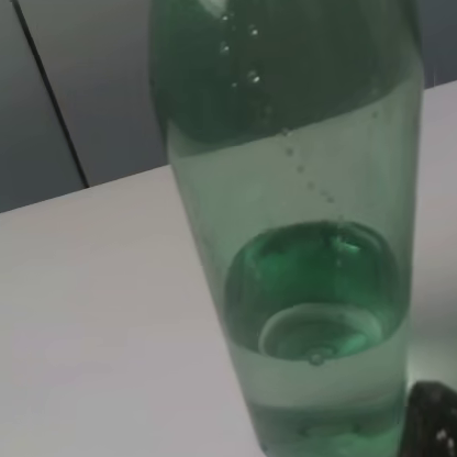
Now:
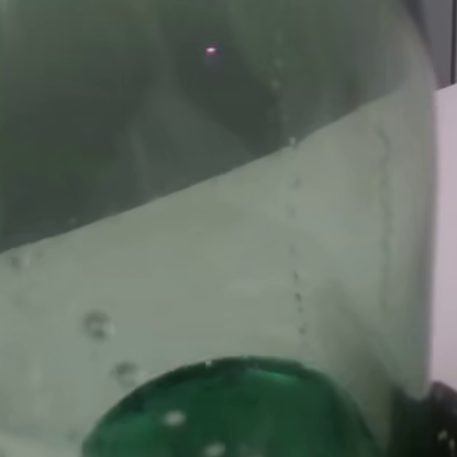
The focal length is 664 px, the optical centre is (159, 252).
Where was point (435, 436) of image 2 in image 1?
on the gripper
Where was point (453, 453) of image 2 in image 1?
on the gripper
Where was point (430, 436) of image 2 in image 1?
on the gripper
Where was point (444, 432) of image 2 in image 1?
on the gripper
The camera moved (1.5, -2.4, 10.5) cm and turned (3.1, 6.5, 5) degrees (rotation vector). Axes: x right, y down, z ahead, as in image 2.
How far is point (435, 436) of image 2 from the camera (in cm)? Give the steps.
Same point in image 1: it moves with the camera, so can't triangulate
Depth ≈ 10.5 cm
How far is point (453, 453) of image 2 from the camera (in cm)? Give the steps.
Same point in image 1: it moves with the camera, so can't triangulate
Depth ≈ 10.0 cm
